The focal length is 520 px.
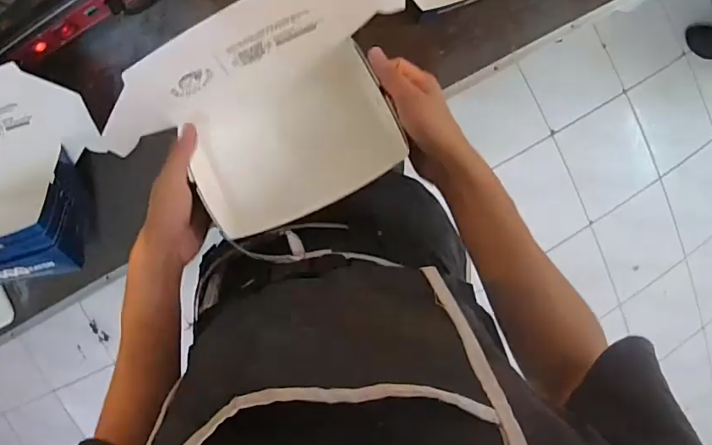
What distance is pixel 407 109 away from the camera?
1.430 ft

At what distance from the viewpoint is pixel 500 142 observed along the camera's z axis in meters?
1.423

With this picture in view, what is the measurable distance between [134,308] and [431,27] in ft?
1.486

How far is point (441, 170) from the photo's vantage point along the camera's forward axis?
43.5 cm

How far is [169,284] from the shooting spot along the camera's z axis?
0.434 m

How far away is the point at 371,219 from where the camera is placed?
50.0cm

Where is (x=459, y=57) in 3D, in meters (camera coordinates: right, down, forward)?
(0.132, -0.204, 0.619)

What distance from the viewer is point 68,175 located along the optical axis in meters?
0.535

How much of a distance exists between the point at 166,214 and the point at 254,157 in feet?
0.445

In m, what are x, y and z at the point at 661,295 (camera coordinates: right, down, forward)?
(1.032, 0.259, 1.521)

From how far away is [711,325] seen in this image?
155.5 cm

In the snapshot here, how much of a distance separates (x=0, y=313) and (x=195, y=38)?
565 mm

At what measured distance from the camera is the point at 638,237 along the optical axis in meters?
1.472

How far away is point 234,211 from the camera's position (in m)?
0.534

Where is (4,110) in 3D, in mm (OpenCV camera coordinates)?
(-409, -126, 494)
